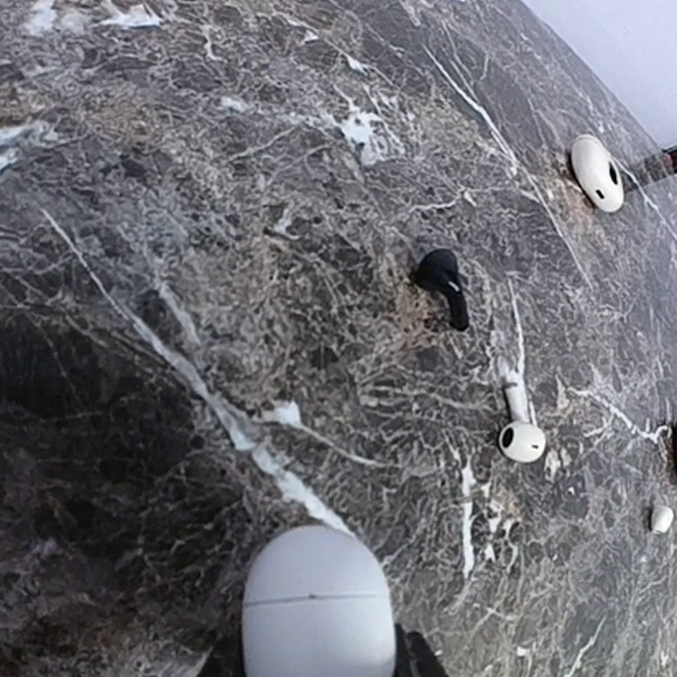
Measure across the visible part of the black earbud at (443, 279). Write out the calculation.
Physical size ≈ 2.3 cm
Opposite edges: (424, 257), (467, 307)
Apparent size = √((467 - 424)² + (307 - 257)²) = 66 px
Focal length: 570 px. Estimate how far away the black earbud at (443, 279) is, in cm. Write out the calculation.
Distance = focal length · physical size / apparent size = 570 · 2.3 / 66 = 19.9 cm
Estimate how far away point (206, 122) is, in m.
0.149
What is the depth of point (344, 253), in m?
0.172
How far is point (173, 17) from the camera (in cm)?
14.9
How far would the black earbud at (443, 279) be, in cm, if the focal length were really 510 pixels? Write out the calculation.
Distance = focal length · physical size / apparent size = 510 · 2.3 / 66 = 17.8 cm
